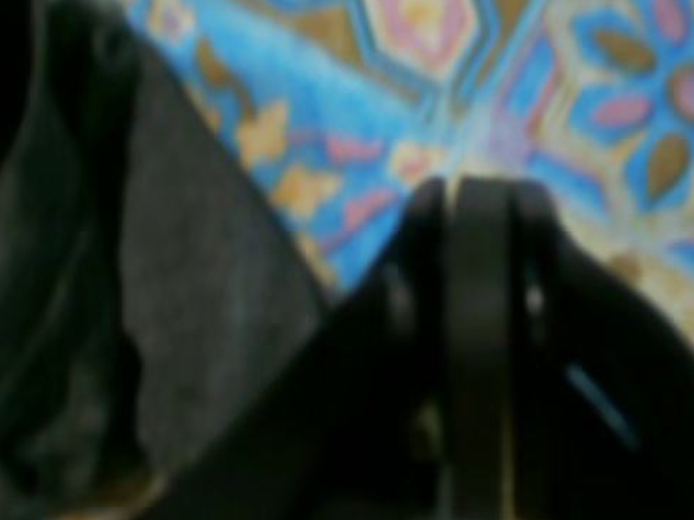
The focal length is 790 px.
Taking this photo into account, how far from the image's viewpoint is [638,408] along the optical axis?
2.81 inches

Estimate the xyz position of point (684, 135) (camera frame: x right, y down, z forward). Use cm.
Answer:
(8.5, -3.2, 18.8)

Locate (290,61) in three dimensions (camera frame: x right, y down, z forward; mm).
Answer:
(-13, -49, 204)

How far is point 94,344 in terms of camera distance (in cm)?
16.4

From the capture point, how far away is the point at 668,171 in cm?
18.6

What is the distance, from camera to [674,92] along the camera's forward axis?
191 mm

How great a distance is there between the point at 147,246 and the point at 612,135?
111mm

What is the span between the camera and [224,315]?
0.162m

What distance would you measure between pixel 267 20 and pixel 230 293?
0.265ft

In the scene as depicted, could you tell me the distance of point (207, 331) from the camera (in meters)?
0.162

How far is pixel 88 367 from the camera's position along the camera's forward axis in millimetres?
163

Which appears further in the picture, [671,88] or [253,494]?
[671,88]

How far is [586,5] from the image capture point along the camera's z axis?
0.200 metres

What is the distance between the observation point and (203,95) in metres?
0.204

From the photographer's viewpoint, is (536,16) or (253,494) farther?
(536,16)

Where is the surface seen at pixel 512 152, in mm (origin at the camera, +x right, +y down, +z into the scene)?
(41, -26, 191)

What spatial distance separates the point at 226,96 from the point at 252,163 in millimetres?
19

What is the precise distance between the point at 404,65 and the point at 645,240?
7.5 centimetres

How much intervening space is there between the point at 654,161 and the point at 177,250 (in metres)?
0.113
